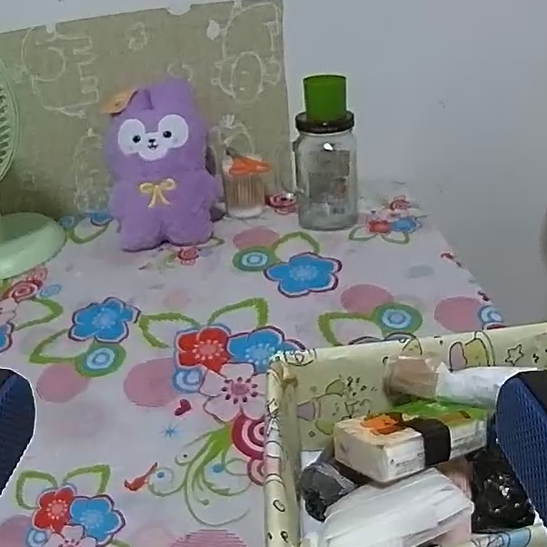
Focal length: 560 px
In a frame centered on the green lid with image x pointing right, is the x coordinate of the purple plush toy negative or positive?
negative
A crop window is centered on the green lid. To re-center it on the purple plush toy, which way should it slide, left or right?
left
